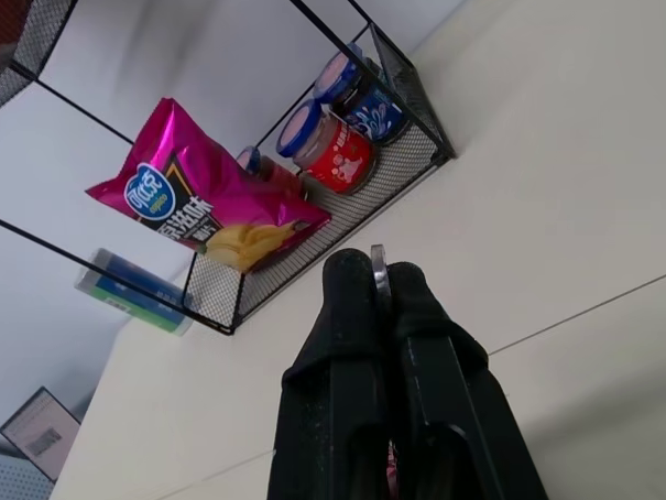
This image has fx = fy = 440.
### I want to know how far the point at (52,33) is from the point at (658,202). I need it in cm.
My estimate is 50 cm.

### Which of the two, the point at (52,33) or the point at (22,416), is further from the camera?
The point at (22,416).

### Can you tell how far the point at (440,317) is from the camera (cm)?
I'd estimate 7 cm.

### Would you say the point at (553,276) is behind the point at (36,47), depth-wise, from the camera's view?
No

### So is the point at (658,202) further from the camera than 9 cm, would you say?
Yes

### camera to the point at (111,118) distance pls
I need it in cm.
53 cm.

